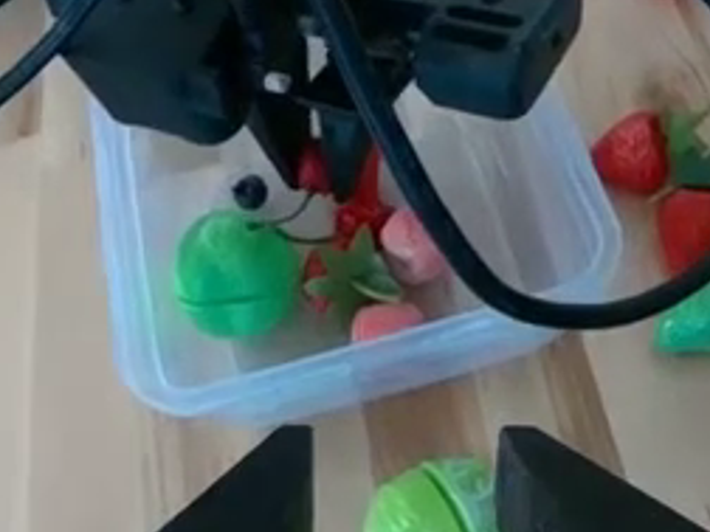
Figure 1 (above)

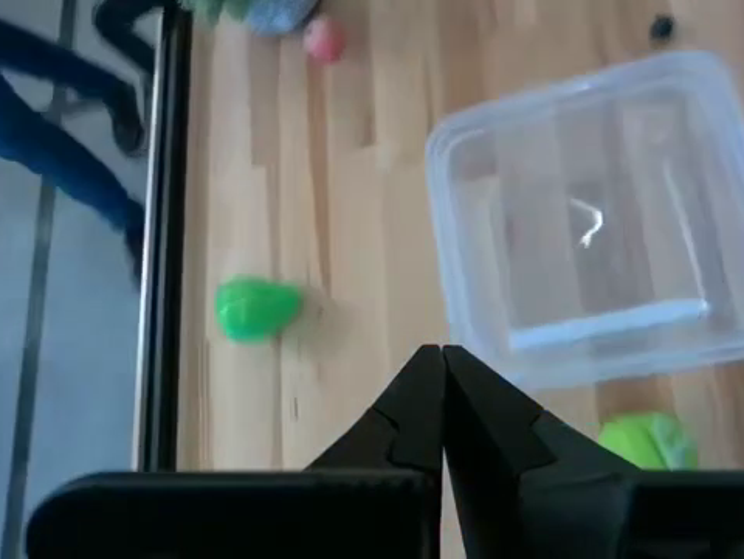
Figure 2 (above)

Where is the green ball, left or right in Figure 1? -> Left.
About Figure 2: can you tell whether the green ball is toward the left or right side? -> Left.
